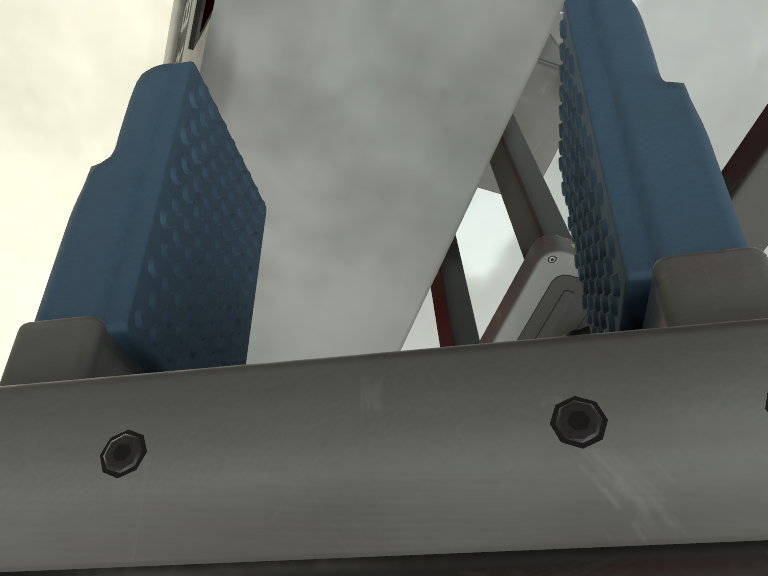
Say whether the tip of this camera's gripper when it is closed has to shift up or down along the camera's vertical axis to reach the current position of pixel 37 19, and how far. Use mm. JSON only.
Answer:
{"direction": "up", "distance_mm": 55}

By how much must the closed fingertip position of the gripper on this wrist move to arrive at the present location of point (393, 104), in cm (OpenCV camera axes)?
(0.3, -6.5, 24.5)

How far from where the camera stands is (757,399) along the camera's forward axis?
61 millimetres

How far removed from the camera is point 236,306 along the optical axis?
12.5 centimetres

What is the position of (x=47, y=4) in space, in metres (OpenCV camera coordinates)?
(-0.105, -0.089, 0.223)

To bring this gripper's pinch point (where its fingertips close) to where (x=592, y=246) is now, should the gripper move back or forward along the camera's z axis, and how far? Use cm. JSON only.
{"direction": "back", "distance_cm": 2.8}

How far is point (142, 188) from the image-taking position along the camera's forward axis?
0.10 m

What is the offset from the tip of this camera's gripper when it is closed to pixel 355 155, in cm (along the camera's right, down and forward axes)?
(-1.7, -4.2, 26.1)

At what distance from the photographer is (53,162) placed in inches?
10.03

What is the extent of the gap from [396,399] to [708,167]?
0.155 ft

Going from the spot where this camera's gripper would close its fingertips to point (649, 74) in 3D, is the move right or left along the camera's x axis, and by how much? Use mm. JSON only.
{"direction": "right", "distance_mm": 34}

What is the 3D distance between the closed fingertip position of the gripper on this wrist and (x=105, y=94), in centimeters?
15.2

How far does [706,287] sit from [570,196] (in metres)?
0.05

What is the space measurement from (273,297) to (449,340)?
0.624ft

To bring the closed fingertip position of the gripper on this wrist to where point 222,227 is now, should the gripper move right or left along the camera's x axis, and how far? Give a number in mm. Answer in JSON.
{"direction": "left", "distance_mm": 29}

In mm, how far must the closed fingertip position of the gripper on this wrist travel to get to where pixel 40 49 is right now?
160

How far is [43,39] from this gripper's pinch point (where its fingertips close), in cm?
15.8

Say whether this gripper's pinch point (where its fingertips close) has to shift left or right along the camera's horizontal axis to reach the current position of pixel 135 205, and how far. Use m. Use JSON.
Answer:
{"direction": "left", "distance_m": 0.036}

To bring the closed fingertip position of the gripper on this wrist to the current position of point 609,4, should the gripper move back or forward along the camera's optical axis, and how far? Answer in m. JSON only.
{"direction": "back", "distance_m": 0.024}

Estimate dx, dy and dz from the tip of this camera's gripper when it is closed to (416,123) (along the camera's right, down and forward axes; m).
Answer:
(0.016, -0.057, 0.251)
